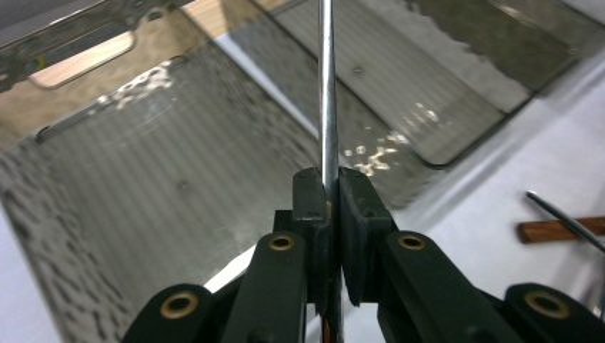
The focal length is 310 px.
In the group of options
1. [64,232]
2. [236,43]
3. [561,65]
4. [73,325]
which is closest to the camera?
[73,325]

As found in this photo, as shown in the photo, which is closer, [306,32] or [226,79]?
[226,79]

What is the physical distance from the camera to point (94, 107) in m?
0.283

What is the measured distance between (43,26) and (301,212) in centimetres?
26.8

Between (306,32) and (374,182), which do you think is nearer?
(374,182)

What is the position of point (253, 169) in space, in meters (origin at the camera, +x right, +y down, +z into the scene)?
(-0.040, -0.002, 0.255)

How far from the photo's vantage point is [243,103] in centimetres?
24.4

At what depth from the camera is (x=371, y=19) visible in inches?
13.38

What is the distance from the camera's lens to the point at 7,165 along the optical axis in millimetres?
195

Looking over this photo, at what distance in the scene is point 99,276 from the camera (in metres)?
0.200

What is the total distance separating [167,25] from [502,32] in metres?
0.284

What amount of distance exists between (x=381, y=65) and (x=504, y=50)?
0.341 ft

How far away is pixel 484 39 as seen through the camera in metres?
0.261

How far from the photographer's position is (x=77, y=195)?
24.4 cm

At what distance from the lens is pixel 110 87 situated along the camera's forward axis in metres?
0.290

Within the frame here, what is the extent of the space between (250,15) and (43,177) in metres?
0.203

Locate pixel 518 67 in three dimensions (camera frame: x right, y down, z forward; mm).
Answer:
(176, -85, 251)
